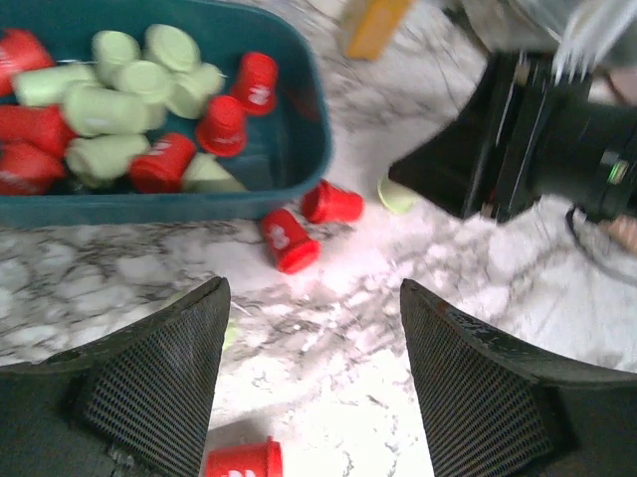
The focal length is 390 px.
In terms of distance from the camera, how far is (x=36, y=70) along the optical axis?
25.9cm

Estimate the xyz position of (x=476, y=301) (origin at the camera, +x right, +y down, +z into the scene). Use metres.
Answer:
(0.143, 0.056, 0.352)

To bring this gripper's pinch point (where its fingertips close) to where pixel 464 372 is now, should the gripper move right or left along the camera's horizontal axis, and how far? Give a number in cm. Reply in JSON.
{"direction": "right", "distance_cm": 3.9}

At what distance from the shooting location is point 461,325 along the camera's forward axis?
9.8 cm

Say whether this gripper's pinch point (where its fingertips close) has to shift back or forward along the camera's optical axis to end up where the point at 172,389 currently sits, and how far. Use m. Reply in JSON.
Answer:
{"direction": "back", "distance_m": 0.059}

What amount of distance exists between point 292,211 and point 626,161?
0.217m

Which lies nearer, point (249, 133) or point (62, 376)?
point (62, 376)

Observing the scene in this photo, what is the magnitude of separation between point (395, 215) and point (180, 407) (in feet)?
0.941

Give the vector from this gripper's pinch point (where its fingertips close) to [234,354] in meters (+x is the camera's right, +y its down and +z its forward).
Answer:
(-0.051, 0.061, 0.118)

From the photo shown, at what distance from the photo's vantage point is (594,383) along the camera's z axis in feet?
0.155

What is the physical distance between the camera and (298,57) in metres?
0.306

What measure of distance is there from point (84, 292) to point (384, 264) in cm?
22.4

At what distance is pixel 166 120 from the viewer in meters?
0.306

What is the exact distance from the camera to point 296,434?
263 millimetres

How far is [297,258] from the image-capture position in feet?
0.905

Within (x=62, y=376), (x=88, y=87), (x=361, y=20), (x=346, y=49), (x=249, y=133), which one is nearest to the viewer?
(x=62, y=376)

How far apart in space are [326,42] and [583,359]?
406 millimetres

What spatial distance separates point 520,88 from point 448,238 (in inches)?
7.09

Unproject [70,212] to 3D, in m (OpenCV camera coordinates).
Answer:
(-0.141, -0.016, 0.220)

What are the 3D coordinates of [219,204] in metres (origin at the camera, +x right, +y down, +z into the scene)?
(-0.061, -0.022, 0.240)

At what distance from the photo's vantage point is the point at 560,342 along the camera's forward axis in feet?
1.210

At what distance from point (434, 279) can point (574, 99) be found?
0.179 m

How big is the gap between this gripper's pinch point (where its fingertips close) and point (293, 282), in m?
0.152

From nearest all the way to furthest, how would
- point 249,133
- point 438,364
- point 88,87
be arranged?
point 438,364, point 88,87, point 249,133

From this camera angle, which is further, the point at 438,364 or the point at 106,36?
the point at 106,36

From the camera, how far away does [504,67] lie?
20.4cm

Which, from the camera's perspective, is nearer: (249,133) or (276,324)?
(276,324)
